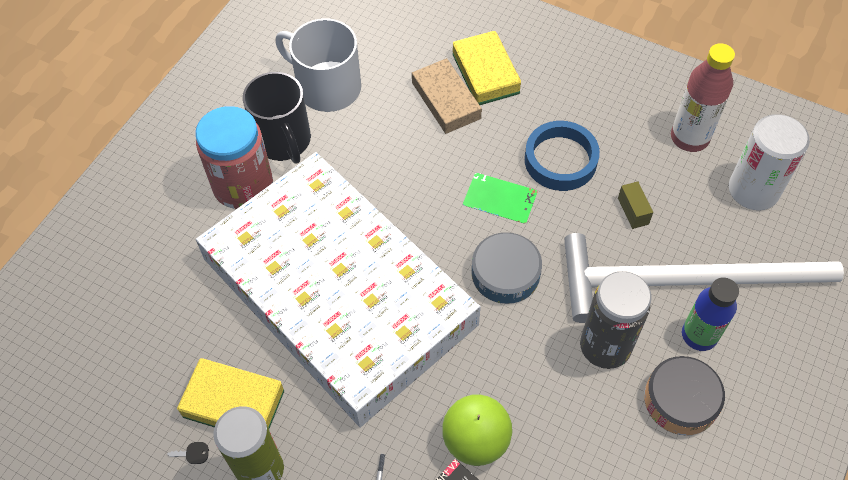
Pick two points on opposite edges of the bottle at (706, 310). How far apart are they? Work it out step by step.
Physical span: about 4.3 cm
Edge pixels: (694, 304), (729, 323)
Span in the image = sqrt((729 - 694)^2 + (323 - 304)^2) = 40 px
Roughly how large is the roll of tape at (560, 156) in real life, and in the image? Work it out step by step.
Physical span: about 9.5 cm
Edge pixels: (525, 156), (598, 156)
Span in the image = 598 - 525 = 73 px
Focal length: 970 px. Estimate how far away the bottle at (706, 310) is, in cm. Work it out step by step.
Depth = focal length * physical span / span in the image = 970 * 4.3 / 40 = 104.3 cm
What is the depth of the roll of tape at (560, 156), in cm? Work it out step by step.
Depth = focal length * physical span / span in the image = 970 * 9.5 / 73 = 126.2 cm
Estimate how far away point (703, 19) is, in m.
2.299
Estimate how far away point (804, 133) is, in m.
1.149
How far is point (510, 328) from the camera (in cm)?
115.9
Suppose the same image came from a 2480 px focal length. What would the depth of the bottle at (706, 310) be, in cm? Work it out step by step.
Depth = focal length * physical span / span in the image = 2480 * 4.3 / 40 = 266.6 cm
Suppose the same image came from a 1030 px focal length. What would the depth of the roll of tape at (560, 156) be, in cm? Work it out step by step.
Depth = focal length * physical span / span in the image = 1030 * 9.5 / 73 = 134.0 cm
